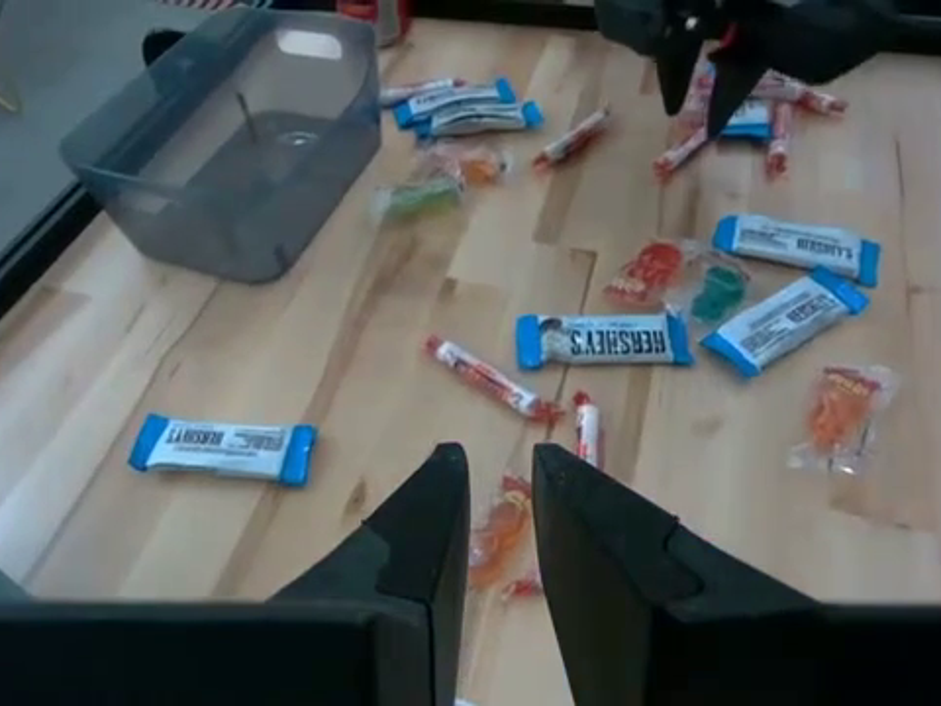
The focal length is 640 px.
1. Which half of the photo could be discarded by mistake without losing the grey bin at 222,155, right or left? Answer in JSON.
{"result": "right"}
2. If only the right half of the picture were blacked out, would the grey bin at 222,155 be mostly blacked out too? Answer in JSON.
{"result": "no"}
